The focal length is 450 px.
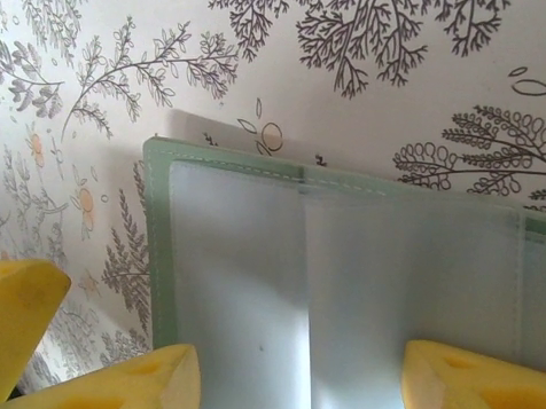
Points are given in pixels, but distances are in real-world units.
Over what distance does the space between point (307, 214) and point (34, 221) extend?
217 millimetres

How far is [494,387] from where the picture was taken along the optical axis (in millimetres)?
70

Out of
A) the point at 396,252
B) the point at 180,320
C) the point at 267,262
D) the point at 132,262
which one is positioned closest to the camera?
the point at 396,252

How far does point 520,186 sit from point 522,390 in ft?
0.109

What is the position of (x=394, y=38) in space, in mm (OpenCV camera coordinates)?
(24, -33, 86)

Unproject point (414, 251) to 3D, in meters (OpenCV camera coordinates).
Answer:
(0.029, 0.010, 0.090)

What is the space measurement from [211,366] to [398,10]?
11.8cm

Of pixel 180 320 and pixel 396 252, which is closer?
pixel 396 252

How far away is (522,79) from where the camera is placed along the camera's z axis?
7.1 centimetres

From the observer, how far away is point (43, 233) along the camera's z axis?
259mm

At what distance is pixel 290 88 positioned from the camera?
10.7cm

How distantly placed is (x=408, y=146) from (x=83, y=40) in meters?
0.147

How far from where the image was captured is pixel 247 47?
11.5cm

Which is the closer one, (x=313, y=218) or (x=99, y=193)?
(x=313, y=218)

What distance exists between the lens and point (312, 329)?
4.29 inches

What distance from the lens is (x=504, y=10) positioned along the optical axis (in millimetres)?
71

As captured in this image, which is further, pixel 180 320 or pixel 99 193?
pixel 99 193

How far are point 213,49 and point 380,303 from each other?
0.265 feet

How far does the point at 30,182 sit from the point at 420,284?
237 mm

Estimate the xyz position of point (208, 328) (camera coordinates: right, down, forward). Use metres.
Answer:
(-0.020, 0.039, 0.144)

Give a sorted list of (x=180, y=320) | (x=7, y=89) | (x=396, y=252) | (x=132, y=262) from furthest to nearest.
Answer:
1. (x=7, y=89)
2. (x=132, y=262)
3. (x=180, y=320)
4. (x=396, y=252)

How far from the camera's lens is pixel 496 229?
79 mm

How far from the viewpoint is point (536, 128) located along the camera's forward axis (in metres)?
0.071
